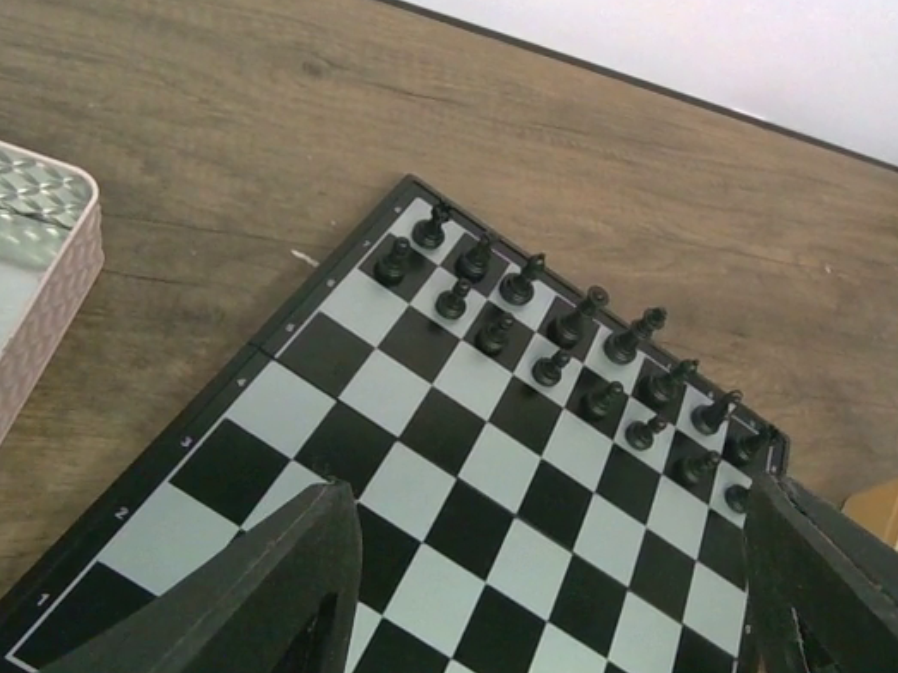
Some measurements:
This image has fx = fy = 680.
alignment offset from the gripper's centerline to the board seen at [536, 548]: 6 mm left and 164 mm down.
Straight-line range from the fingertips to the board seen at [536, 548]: 221 mm.
